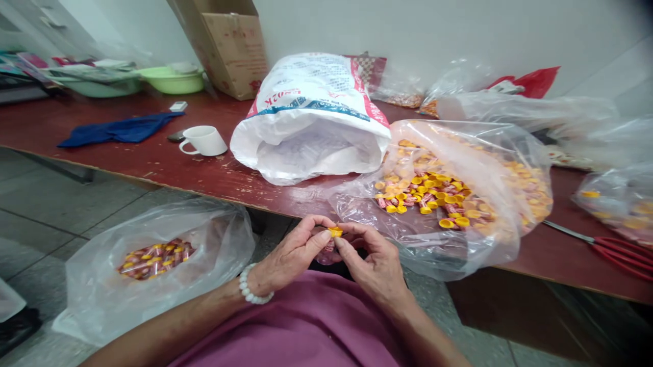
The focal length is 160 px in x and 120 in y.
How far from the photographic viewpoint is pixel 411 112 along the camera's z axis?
951 mm

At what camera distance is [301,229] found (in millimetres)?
211

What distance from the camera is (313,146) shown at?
589 millimetres

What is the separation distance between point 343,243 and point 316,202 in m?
0.203

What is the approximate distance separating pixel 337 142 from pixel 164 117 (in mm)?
777

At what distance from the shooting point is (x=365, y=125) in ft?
1.393

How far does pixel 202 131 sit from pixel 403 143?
2.049 feet

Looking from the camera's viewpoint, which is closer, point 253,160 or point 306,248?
point 306,248

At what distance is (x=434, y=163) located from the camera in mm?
427

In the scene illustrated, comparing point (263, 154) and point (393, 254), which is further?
point (263, 154)

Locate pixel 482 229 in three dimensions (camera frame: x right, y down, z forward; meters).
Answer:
(0.345, 0.129, 0.337)

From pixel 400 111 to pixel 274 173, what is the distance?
101.0cm

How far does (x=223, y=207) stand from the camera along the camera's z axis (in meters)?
0.540

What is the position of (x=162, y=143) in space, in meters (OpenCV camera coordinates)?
(-0.587, -0.199, 0.596)

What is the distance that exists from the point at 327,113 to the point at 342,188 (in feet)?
0.840

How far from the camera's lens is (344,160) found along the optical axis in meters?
0.518

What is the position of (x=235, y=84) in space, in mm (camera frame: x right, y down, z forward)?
(-438, -684, 836)

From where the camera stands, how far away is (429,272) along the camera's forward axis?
0.990ft

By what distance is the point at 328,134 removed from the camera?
0.597 meters

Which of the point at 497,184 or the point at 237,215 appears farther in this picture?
the point at 237,215

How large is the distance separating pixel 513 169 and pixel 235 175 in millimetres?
829

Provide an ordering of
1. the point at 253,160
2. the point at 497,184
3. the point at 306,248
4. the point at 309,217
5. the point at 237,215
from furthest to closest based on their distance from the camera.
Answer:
the point at 237,215
the point at 253,160
the point at 497,184
the point at 309,217
the point at 306,248

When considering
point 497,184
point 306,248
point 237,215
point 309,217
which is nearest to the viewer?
point 306,248
